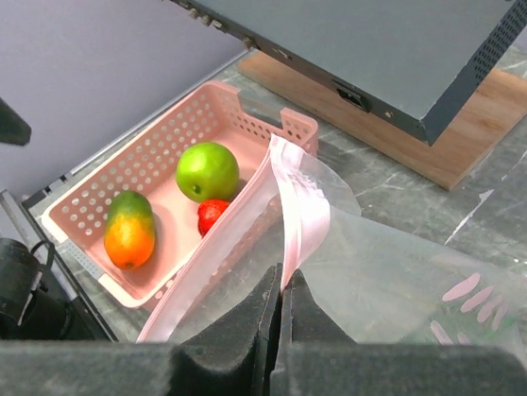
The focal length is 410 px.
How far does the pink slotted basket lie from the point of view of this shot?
about 60.4 cm
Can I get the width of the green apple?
about 7.8 cm
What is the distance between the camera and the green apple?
about 50.0 cm
